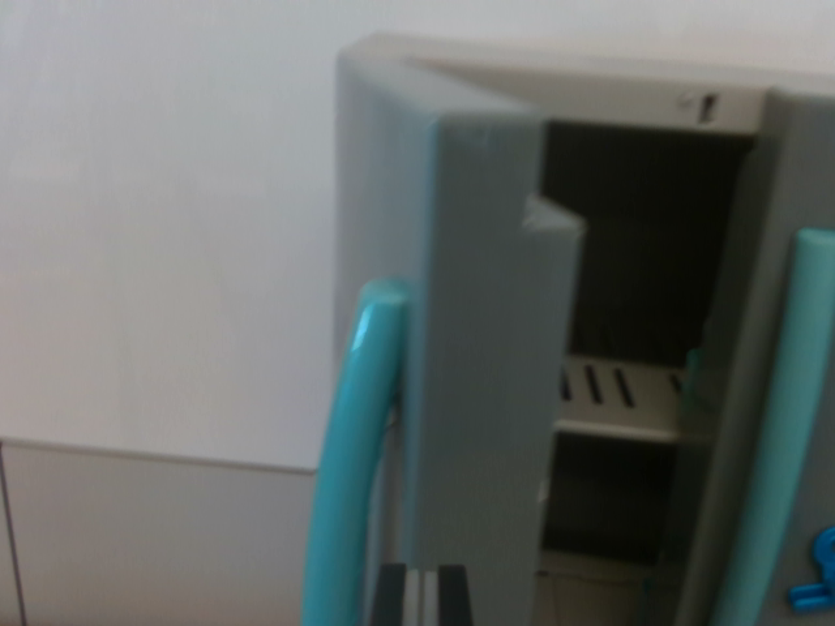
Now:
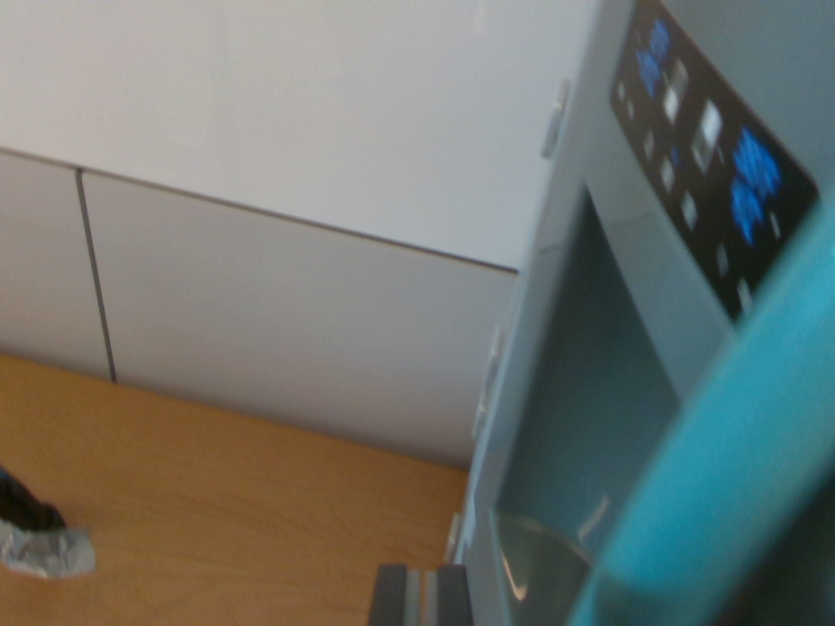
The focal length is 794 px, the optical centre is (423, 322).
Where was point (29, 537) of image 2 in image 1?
out of view
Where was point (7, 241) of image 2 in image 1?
out of view
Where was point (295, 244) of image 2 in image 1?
[180, 484]
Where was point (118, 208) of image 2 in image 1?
[29, 475]
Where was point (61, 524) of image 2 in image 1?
out of view
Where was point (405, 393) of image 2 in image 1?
[288, 605]
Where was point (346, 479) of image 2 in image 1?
out of view
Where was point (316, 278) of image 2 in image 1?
[200, 511]
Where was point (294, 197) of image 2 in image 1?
[176, 445]
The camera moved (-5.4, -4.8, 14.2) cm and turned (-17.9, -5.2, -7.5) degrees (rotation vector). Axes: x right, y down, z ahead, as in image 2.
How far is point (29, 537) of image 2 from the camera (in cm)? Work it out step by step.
Same point in image 1: out of view, so can't triangulate
Depth ≈ 49.2 cm
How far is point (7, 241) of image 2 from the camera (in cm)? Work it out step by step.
Same point in image 1: out of view, so can't triangulate
Depth ≈ 57.3 cm
